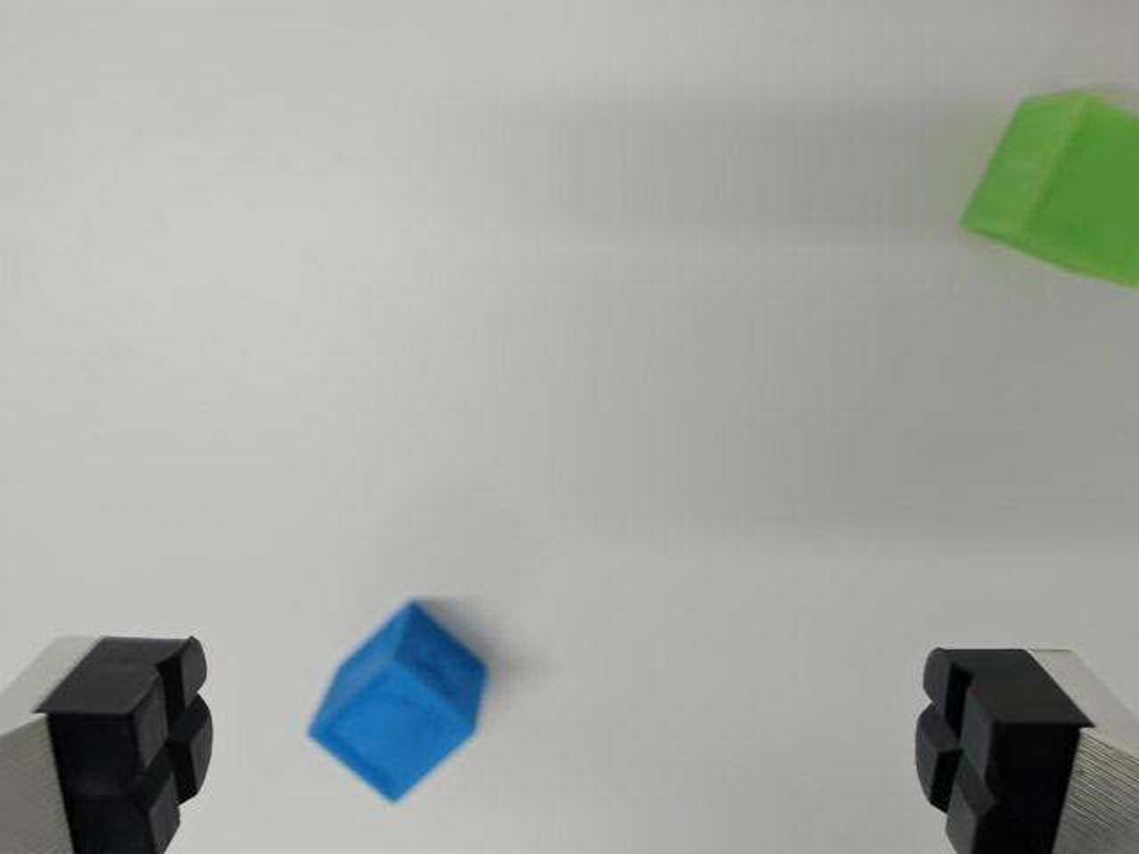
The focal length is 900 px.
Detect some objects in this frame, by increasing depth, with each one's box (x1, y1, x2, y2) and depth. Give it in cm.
green block: [963, 91, 1139, 285], 33.5 cm
blue cube: [310, 601, 486, 801], 40.2 cm

